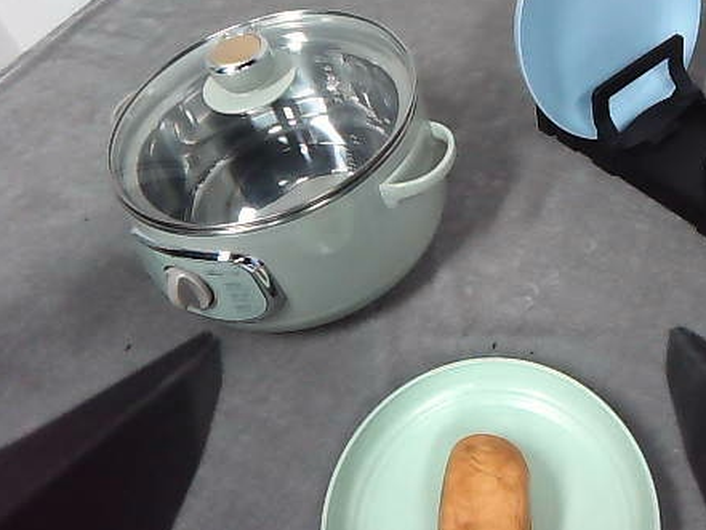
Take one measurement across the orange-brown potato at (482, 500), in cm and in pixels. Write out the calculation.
Physical size: about 5.0 cm
Endpoints: (441, 500), (529, 500)
Apparent size = 529 - 441 = 88 px
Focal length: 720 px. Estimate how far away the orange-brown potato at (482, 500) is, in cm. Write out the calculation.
Depth = focal length * physical size / apparent size = 720 * 5.0 / 88 = 40.9 cm
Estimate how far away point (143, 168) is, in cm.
56.8
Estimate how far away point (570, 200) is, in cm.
62.4
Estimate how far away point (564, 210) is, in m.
0.617
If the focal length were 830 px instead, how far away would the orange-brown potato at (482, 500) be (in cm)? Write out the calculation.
Depth = focal length * physical size / apparent size = 830 * 5.0 / 88 = 47.2 cm
